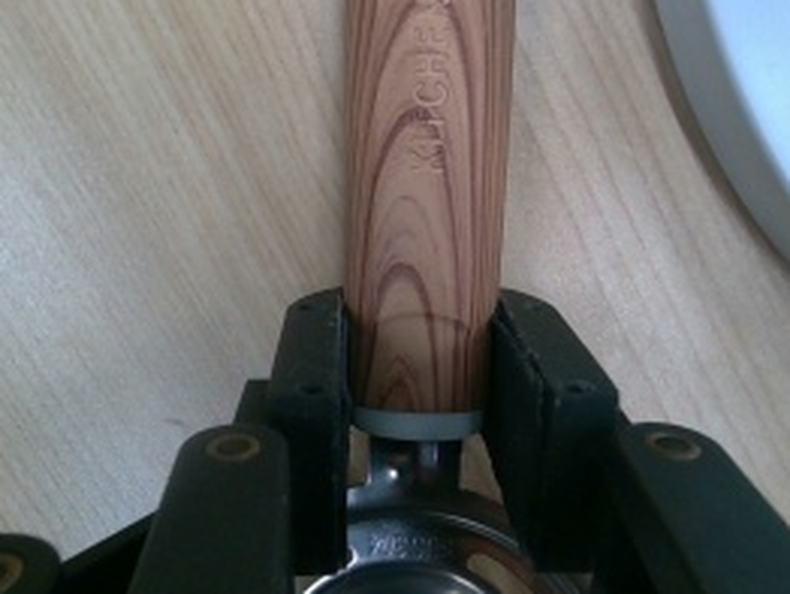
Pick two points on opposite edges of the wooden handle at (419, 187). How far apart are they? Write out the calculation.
Physical span ≈ 2.0 cm
Opposite edges: (347, 186), (503, 189)
Span in the image = √((503 - 347)² + (189 - 186)²) = 156 px
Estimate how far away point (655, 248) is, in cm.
10.6
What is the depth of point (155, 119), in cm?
10.2
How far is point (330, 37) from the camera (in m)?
0.10
